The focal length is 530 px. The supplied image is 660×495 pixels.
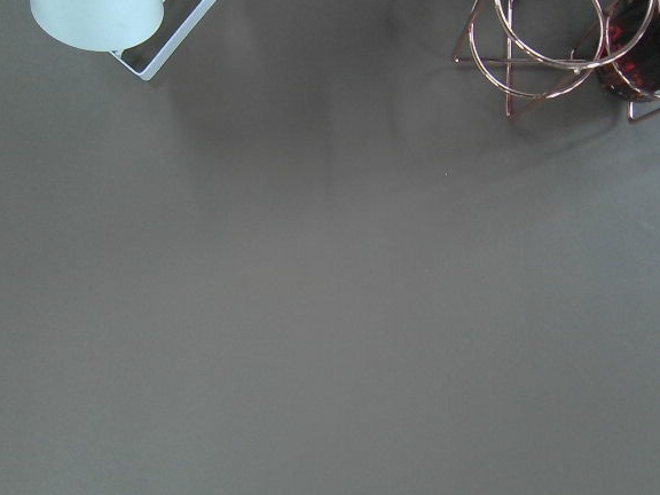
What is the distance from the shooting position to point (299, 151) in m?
0.408

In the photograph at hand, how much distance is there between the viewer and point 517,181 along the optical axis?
402 millimetres

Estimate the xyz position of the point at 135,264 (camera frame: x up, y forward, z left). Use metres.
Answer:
(-0.013, 0.411, 0.150)

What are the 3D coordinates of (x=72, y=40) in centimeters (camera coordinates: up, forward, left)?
(11.7, 29.8, 14.5)

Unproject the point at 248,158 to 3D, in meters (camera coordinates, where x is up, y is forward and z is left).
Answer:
(0.069, 0.410, 0.063)

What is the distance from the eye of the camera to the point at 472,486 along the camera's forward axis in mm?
399

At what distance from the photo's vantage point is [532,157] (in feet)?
1.319

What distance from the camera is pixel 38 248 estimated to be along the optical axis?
414 mm

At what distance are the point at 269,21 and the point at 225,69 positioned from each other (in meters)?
0.051

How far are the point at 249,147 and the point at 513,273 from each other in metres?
0.222

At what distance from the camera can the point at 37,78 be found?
417 mm

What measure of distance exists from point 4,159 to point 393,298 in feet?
1.063

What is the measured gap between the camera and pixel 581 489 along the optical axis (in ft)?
1.298

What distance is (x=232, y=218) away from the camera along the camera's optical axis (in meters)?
0.409

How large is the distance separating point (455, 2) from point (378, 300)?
0.771ft

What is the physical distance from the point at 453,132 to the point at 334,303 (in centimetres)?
15.8

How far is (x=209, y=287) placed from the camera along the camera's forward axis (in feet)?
1.341

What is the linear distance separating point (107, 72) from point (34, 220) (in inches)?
5.07
